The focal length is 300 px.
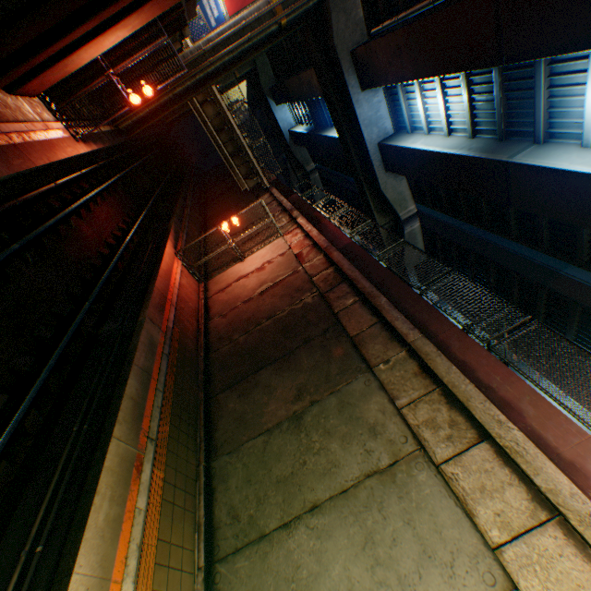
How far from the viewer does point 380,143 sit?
2003 cm

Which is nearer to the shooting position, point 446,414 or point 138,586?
point 138,586

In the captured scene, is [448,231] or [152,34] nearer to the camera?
[152,34]

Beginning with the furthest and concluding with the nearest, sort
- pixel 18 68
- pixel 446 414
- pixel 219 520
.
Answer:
pixel 18 68
pixel 219 520
pixel 446 414

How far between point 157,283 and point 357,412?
8.23m

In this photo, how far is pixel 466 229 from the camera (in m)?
21.6

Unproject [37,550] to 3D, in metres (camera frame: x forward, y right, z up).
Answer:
(4.19, -3.66, -3.62)

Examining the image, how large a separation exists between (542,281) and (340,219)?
96.8 ft

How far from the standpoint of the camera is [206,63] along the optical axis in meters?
16.1

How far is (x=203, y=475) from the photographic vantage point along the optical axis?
703 cm

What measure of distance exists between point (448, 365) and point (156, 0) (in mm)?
12568

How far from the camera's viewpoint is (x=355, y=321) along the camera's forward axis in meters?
8.48

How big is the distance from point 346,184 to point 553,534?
127ft

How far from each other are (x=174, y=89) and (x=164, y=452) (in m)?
18.2

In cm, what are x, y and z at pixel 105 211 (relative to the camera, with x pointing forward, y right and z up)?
(1285, -825, 363)

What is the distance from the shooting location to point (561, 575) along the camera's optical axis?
3711mm

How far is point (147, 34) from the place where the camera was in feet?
34.5

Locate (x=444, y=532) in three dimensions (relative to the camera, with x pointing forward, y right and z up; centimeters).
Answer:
(451, 228, -362)

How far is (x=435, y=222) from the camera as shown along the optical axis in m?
24.0

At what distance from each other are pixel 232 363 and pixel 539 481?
7.85 meters

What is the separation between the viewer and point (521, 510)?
4.28 meters

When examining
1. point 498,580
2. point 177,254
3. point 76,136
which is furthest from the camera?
point 177,254

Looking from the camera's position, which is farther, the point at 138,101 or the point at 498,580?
the point at 138,101
